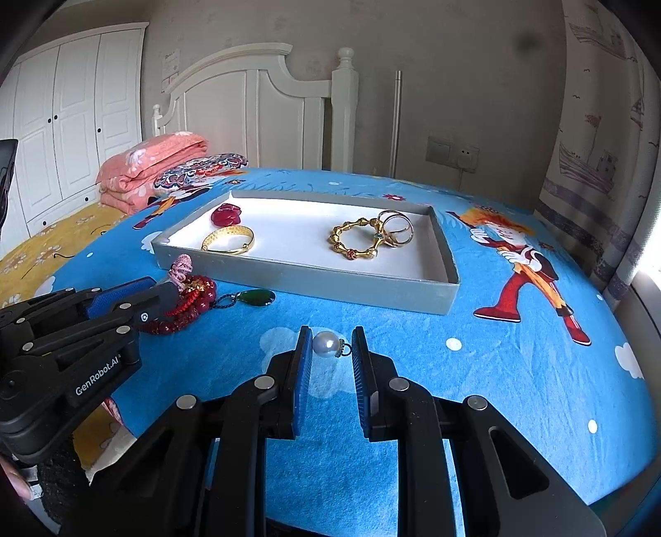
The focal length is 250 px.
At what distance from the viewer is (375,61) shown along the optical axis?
648 millimetres

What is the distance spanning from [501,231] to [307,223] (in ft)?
0.988

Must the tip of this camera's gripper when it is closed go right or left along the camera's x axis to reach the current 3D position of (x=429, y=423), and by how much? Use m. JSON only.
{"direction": "right", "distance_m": 0.024}

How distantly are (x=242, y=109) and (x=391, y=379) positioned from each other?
1237 mm

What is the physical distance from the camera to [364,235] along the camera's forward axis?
292mm

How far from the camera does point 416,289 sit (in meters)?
0.179

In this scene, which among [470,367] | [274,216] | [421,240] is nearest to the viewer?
[470,367]

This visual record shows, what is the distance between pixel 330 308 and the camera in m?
0.198

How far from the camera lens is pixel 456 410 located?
0.063 metres

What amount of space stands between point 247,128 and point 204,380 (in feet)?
3.757

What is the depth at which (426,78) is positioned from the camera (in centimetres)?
61.0

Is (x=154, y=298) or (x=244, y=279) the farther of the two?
(x=244, y=279)

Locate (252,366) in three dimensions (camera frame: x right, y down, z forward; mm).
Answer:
(-51, 60, 150)

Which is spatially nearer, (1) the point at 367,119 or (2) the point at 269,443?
(2) the point at 269,443

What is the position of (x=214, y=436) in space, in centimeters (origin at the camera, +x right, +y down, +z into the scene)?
(-3.5, 4.8, 5.8)

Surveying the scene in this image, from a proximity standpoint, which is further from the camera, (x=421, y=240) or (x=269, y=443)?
(x=421, y=240)

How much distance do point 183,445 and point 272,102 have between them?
112.2 cm

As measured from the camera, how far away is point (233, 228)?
28.7 centimetres

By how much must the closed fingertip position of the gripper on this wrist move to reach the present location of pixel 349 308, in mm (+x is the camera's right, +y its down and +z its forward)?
(12, -9, 68)

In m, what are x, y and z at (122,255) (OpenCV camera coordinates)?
(-0.287, -0.025, 0.260)

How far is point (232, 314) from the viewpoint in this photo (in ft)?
0.617

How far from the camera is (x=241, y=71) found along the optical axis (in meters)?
0.827

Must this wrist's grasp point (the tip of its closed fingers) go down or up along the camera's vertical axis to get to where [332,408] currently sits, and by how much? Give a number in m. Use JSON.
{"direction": "down", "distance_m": 0.040}

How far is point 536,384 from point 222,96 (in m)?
1.416

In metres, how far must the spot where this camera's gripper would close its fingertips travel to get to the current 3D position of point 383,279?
0.069

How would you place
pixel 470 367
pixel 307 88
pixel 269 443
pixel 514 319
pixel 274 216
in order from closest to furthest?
pixel 269 443
pixel 470 367
pixel 514 319
pixel 274 216
pixel 307 88

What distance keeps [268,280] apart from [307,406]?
0.109 meters
